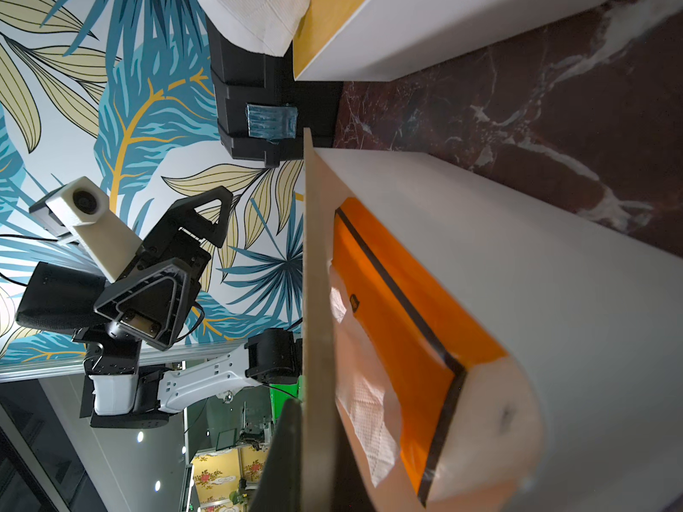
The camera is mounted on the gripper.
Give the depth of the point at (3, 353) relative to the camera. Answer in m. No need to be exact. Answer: 0.67 m
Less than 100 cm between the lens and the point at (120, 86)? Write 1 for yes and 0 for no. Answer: 1
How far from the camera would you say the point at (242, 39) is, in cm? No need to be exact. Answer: 20 cm
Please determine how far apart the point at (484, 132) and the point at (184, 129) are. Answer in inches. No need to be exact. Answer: 24 in
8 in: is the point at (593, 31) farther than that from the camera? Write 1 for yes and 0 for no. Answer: 0
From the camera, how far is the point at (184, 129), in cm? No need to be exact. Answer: 58 cm
